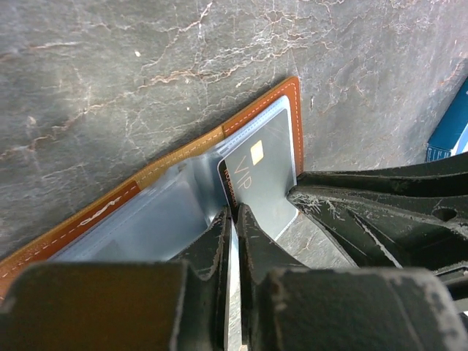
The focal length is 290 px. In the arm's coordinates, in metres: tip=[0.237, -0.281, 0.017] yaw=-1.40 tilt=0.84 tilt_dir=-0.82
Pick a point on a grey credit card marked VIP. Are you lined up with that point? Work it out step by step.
Grey credit card marked VIP: at (257, 175)
Spot straight below the gripper: (221, 206)
Error right in the image ~ 0.016 m
Error up in the image ~ 0.017 m
Image right, in the arm's axes = (cos(yaw), sin(yaw)) = (cos(-1.40), sin(-1.40)) = (0.170, -0.985)
Image up, in the arm's axes = (-sin(yaw), cos(yaw)) = (0.985, 0.170)
Move = error right * image right + error up * image up = 0.016 * (0.170, -0.985) + 0.017 * (0.985, 0.170) = (0.019, -0.013) m
Target = tip + move = (0.237, -0.281) + (0.019, -0.013) = (0.256, -0.294) m
Distance to move = sqrt(0.019**2 + (-0.013)**2) = 0.023 m
Lined up (within 0.02 m)? 0.023 >= 0.02, so no
